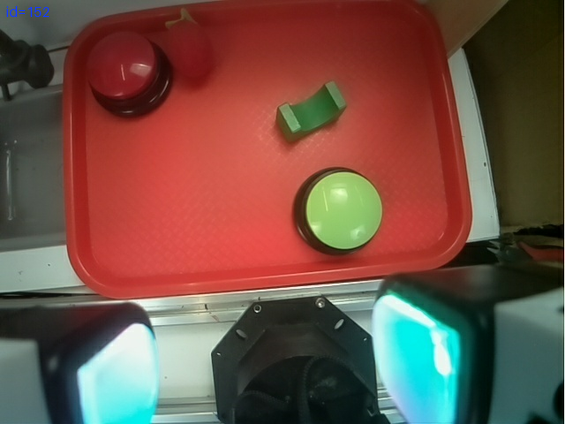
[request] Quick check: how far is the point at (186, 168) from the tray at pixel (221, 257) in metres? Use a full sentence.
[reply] A straight line from the point at (186, 168) to the tray at pixel (221, 257) would be 0.099 metres long.
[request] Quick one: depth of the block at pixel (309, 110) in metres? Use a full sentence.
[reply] Measured from the camera, the block at pixel (309, 110) is 0.293 metres away.
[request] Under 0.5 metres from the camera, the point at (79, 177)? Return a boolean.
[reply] true
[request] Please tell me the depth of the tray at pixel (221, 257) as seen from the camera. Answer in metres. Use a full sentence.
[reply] The camera depth at the tray at pixel (221, 257) is 0.293 metres.
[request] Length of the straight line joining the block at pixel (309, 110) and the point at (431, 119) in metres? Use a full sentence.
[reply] The segment joining the block at pixel (309, 110) and the point at (431, 119) has a length of 0.140 metres.
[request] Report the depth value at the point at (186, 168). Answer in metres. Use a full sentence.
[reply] The distance from the camera to the point at (186, 168) is 0.300 metres.
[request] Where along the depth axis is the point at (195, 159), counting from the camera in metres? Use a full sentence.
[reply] Along the camera's viewing axis, the point at (195, 159) is 0.301 metres out.
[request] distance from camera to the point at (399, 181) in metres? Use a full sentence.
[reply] Measured from the camera, the point at (399, 181) is 0.305 metres away.
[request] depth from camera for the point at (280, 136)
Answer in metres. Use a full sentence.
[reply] The camera sees the point at (280, 136) at a depth of 0.305 metres.
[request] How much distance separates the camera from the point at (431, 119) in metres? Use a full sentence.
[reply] The point at (431, 119) sits 0.312 metres from the camera.
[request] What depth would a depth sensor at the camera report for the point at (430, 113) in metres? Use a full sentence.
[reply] The point at (430, 113) sits 0.313 metres from the camera.
